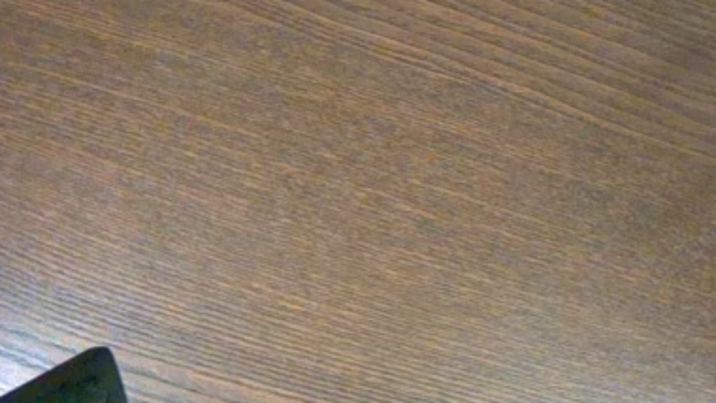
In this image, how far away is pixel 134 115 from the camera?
10.17 inches

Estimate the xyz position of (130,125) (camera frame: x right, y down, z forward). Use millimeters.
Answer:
(-91, -31, 259)

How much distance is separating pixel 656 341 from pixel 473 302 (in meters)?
0.08

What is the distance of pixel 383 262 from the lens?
0.832 ft

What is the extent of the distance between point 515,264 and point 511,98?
68 mm

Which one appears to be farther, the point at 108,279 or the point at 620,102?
the point at 108,279

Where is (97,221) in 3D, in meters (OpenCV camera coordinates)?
(-0.105, 0.008, 0.262)

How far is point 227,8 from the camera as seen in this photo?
0.829 ft

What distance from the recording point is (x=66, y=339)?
26.6 centimetres

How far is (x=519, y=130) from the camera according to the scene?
24.6 centimetres

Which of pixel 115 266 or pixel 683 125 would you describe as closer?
pixel 683 125

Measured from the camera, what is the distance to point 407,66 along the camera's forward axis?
0.25 m

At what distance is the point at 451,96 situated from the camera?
0.811 feet

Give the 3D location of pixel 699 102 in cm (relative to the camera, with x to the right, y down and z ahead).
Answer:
(14.3, -4.1, 23.9)

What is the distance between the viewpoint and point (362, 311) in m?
0.26

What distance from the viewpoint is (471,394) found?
10.00 inches

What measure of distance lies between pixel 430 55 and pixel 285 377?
0.14 meters

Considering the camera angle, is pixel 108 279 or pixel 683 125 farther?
pixel 108 279

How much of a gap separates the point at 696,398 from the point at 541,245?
0.302 ft

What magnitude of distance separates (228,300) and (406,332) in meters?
0.07

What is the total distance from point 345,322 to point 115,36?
5.89 inches
